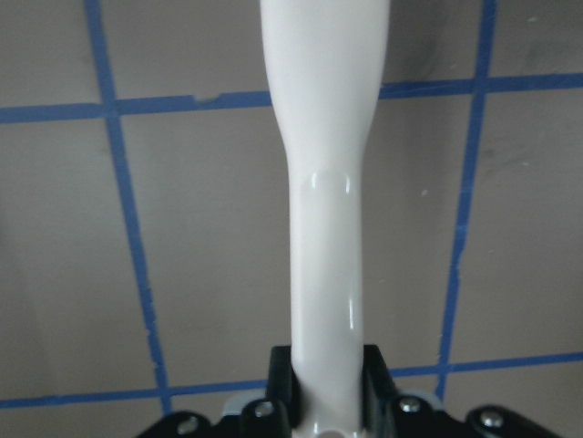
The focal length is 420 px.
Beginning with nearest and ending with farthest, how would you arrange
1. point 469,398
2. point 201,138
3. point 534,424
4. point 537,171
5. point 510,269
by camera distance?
point 534,424 < point 201,138 < point 537,171 < point 510,269 < point 469,398

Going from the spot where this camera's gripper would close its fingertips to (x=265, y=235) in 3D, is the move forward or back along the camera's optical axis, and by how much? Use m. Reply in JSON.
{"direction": "forward", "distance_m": 0.154}

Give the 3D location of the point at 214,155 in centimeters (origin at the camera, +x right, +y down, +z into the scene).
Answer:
(-5.4, -4.4, 29.0)

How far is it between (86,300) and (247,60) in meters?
0.217

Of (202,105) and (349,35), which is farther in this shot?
(202,105)

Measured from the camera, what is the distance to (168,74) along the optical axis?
0.269 metres

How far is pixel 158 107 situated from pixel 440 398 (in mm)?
343

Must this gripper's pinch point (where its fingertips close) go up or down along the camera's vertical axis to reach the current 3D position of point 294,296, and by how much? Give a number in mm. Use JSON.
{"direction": "up", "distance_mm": 32}

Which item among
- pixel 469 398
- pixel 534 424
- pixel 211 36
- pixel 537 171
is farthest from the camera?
pixel 469 398

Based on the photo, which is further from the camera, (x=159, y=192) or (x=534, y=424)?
(x=159, y=192)

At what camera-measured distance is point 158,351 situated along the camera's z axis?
1.146 ft

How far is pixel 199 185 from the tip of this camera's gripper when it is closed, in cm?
17.8

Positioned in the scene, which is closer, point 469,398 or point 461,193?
point 461,193

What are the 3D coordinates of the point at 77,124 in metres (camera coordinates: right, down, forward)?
(-0.141, -0.063, 0.277)

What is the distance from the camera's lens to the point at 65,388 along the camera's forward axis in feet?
1.174

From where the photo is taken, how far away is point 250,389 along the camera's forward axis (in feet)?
1.212

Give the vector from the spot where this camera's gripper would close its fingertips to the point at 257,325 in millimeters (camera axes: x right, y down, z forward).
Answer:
(-41, 28, 184)

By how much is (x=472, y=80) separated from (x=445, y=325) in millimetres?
196

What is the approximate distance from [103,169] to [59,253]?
0.076m

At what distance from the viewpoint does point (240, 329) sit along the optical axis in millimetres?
346

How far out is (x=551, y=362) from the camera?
1.243ft

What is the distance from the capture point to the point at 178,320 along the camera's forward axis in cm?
33.9

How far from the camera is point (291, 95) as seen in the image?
140 mm

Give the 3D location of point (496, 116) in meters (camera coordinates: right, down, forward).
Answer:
(0.140, -0.071, 0.290)

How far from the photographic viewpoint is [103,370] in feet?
1.157

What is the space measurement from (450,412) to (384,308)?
0.138 meters

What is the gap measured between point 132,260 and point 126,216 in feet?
0.116
